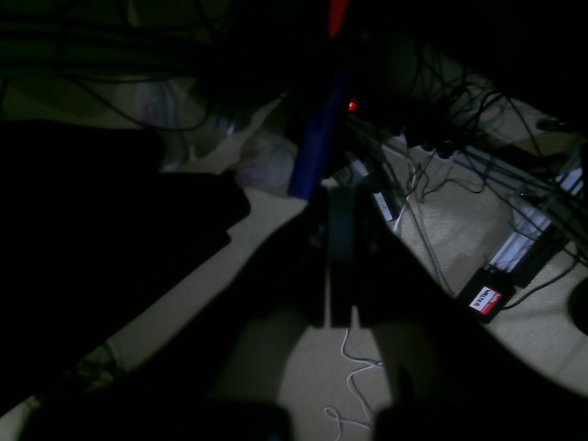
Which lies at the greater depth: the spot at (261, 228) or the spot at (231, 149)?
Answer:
For the spot at (261, 228) versus the spot at (231, 149), the deeper object is the spot at (261, 228).
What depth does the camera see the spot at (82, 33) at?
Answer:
Along the camera's viewing axis, the spot at (82, 33) is 45.2 cm out.
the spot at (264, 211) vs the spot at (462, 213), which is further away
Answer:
Of the spot at (264, 211) and the spot at (462, 213), the more distant from the viewpoint is the spot at (264, 211).
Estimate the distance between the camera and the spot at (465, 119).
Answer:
The spot at (465, 119) sits 73.8 cm from the camera.
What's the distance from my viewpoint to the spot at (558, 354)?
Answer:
From the lens, the spot at (558, 354) is about 95.5 cm away.
